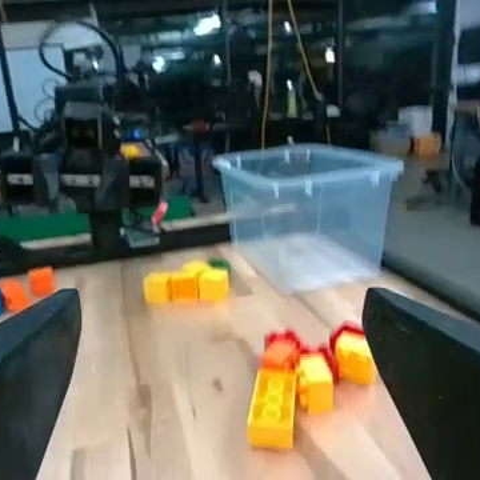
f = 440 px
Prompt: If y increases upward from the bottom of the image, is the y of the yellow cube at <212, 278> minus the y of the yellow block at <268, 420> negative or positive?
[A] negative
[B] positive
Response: B

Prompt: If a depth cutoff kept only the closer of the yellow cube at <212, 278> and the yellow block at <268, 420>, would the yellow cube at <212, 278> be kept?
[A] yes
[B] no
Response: B

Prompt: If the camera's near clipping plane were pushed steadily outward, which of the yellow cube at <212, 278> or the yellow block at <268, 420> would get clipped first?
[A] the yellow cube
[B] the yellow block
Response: B

